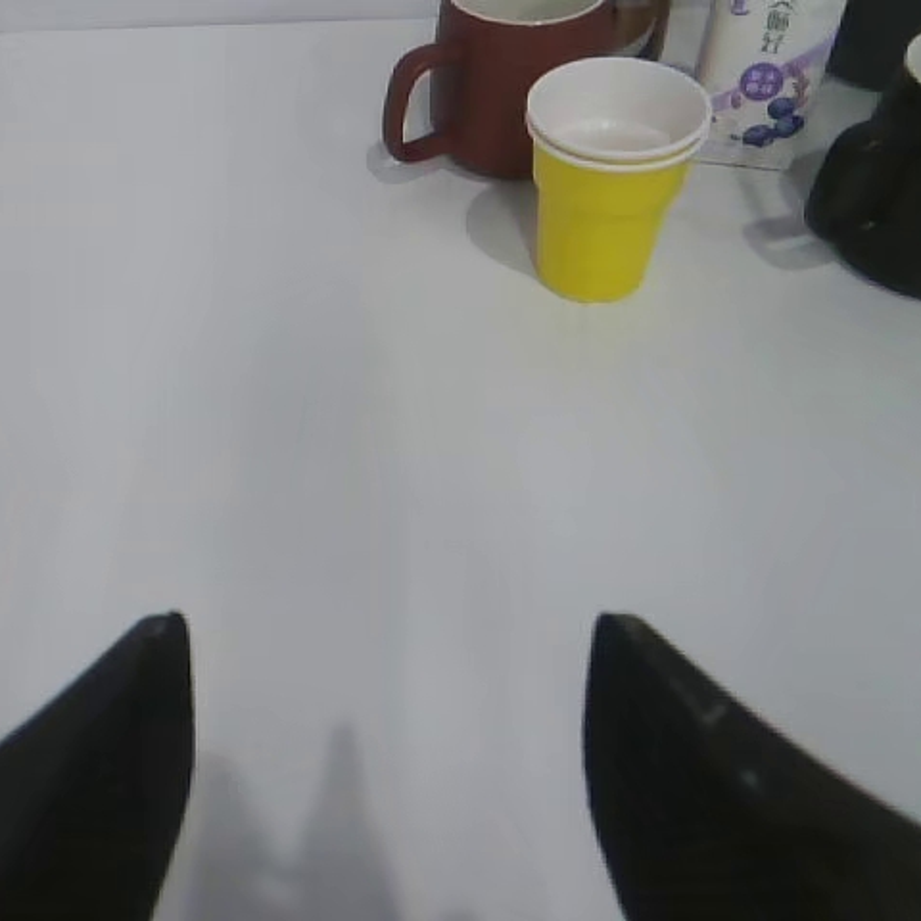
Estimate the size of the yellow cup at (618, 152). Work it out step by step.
Physical size ≈ 9.9 cm
Opposite edges: (618, 58), (618, 298)
Size in the image = 298 − 58 = 240 px
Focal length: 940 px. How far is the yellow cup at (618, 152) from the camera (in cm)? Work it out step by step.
Distance = focal length × physical size / size in the image = 940 × 9.9 / 240 = 38.8 cm
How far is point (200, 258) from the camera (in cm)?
45.2
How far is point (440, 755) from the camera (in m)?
0.29
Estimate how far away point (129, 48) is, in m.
0.59
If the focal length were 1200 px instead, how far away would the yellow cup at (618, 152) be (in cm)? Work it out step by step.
Distance = focal length × physical size / size in the image = 1200 × 9.9 / 240 = 49.5 cm
